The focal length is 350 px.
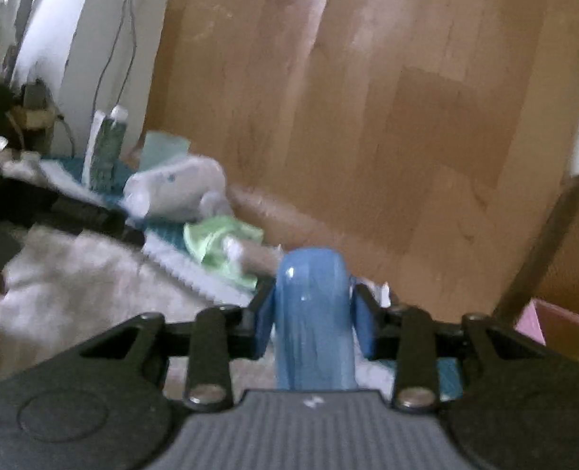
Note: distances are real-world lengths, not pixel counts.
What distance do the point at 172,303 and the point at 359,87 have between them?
37.4 cm

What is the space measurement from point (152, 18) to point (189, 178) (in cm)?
44.0

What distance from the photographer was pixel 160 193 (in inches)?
16.89

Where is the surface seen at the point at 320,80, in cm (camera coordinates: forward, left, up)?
(48.1, -4.3, 23.0)

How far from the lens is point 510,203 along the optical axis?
38.7cm

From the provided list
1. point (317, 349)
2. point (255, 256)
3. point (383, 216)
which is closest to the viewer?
point (317, 349)

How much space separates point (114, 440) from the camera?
0.045 metres

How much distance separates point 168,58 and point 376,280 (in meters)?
0.574

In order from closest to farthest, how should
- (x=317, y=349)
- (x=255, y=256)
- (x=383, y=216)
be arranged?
(x=317, y=349), (x=255, y=256), (x=383, y=216)

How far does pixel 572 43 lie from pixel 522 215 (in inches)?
10.09

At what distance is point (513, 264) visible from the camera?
1.308 feet

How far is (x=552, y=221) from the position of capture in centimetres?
35.4

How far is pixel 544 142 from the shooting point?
0.348m

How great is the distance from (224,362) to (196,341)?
1.1cm

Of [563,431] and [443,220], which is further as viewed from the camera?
[443,220]

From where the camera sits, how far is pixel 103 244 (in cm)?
34.2

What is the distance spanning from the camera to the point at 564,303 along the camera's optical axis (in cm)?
35.1

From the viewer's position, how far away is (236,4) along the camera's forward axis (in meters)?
0.512

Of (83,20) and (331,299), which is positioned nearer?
(331,299)

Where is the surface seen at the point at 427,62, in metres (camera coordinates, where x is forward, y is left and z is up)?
(0.401, -0.184, 0.232)

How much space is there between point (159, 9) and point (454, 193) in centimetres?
68.2

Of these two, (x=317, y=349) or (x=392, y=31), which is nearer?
(x=317, y=349)

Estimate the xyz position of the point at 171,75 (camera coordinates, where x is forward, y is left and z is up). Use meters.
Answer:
(0.614, 0.241, 0.312)
